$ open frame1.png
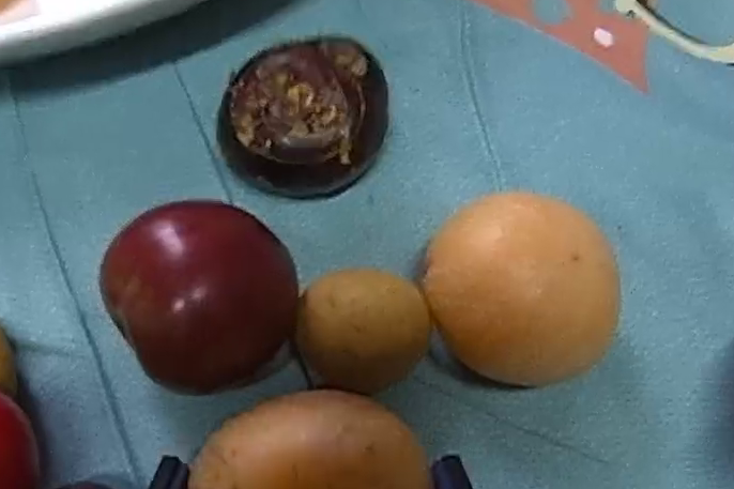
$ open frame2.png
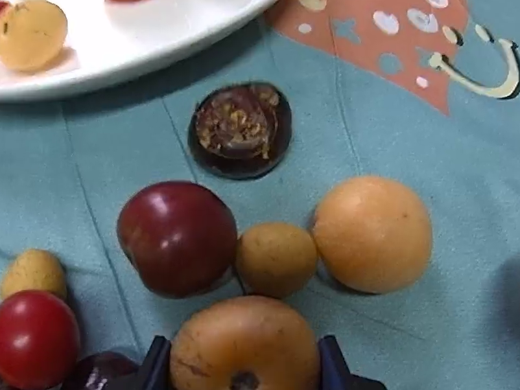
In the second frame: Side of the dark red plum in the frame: left.
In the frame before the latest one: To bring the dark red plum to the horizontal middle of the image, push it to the right.
